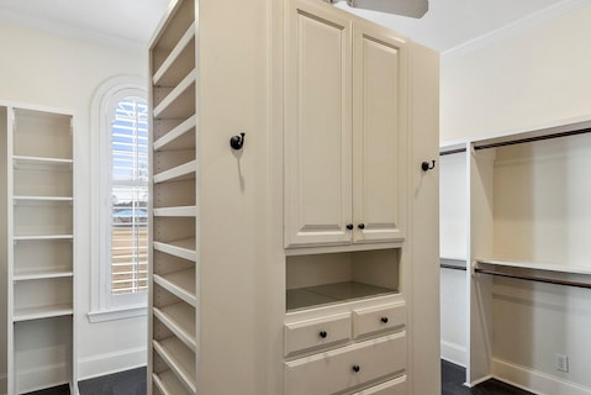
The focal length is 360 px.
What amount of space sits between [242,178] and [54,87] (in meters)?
2.52

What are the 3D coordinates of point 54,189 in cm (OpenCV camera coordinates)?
(-198, -6, 294)

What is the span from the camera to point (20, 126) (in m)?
2.84

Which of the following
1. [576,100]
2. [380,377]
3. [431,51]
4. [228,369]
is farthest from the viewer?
[576,100]

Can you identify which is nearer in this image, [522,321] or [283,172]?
[283,172]

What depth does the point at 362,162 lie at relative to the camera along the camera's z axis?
69.7 inches

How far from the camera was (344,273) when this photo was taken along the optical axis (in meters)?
2.30

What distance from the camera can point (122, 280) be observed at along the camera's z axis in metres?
3.19

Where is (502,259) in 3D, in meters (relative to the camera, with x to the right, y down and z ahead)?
(1.80, 0.54, 3.05)

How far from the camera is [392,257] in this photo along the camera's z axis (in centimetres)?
203

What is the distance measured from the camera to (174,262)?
1951 mm

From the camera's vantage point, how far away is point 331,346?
163 centimetres

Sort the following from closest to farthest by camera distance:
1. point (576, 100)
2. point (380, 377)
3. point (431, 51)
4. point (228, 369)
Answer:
point (228, 369) → point (380, 377) → point (431, 51) → point (576, 100)

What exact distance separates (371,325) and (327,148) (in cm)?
91

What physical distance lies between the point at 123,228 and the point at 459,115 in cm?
338

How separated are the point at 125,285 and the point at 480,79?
3.79m

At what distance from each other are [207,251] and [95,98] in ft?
8.24

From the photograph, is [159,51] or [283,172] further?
[159,51]

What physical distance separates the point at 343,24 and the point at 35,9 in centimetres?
251

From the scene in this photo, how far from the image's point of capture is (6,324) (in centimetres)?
269

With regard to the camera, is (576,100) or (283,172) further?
(576,100)

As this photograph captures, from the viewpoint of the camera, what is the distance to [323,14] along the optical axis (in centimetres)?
165

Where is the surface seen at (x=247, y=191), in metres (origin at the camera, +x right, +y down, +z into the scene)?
(-0.19, -0.02, 1.43)
